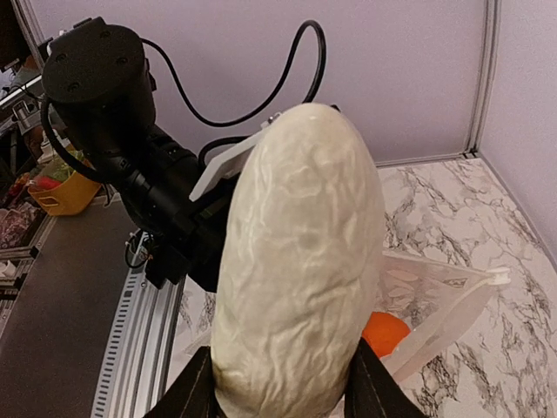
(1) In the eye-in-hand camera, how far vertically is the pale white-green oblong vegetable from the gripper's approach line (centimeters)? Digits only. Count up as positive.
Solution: 4.1
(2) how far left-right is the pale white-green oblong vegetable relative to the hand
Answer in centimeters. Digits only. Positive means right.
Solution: 0.6
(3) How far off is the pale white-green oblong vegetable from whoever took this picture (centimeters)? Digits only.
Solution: 7.5
